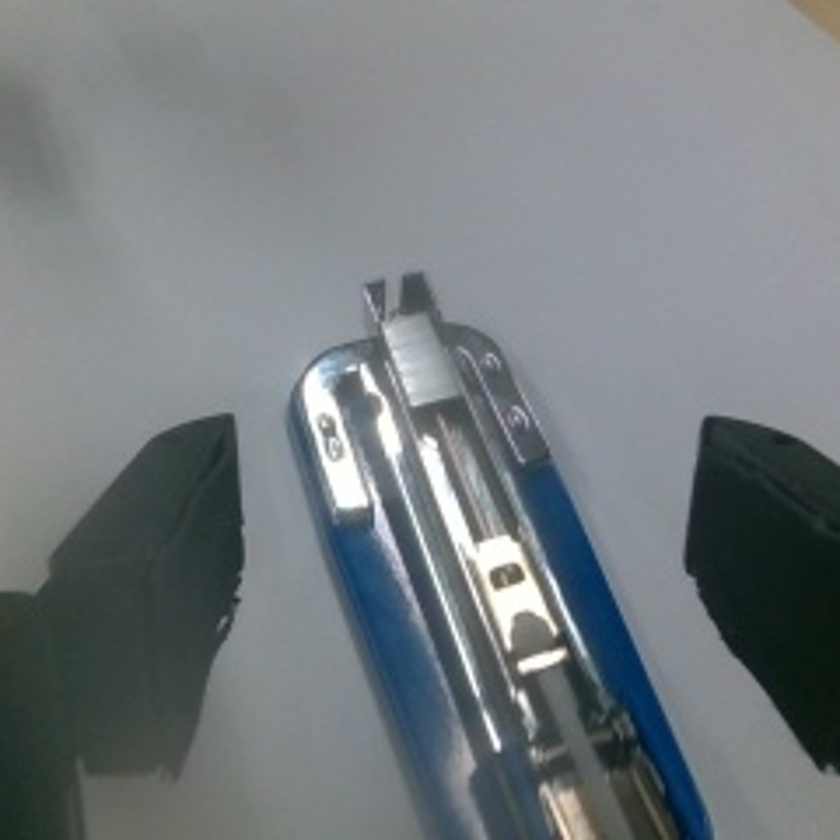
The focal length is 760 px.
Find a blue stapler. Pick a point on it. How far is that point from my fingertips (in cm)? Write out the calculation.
Where the fingertips would meet: at (457, 463), depth: about 11.2 cm
Blue stapler: at (540, 750), depth: about 12.4 cm
Forward = object depth - fingertip depth = 12.4 - 11.2 = 1.2 cm
Right of the fingertips: about 1.4 cm
Down from the fingertips: about 4.8 cm
Distance = sqrt(forward^2 + right^2 + down^2) = sqrt(1.2^2 + 1.4^2 + 4.8^2) = 5.1 cm
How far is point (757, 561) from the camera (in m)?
0.084
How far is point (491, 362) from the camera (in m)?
0.189
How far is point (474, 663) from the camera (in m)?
0.140
